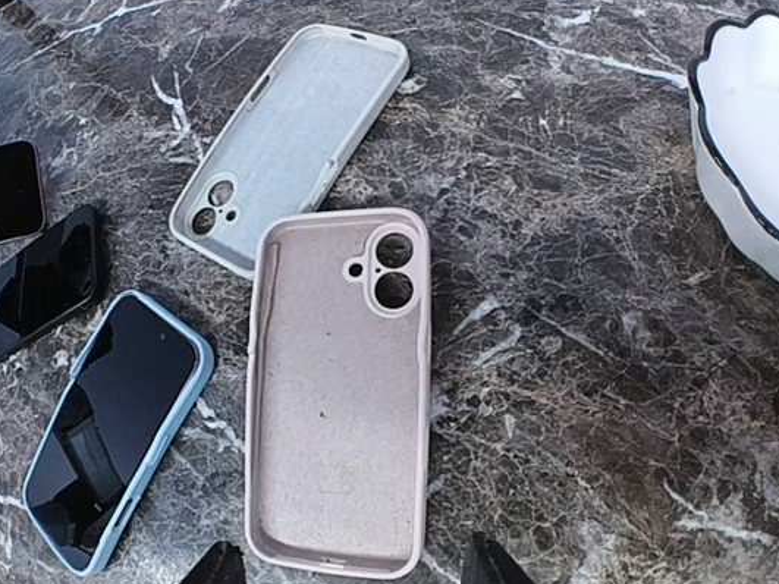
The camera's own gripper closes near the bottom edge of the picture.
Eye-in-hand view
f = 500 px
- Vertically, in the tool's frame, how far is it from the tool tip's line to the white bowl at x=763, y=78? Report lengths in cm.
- 11.7 cm up
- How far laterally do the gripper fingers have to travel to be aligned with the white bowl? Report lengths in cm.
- 20.4 cm right
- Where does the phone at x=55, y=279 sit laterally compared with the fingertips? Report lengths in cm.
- 18.8 cm left
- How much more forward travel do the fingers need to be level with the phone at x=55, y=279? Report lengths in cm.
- approximately 19.6 cm
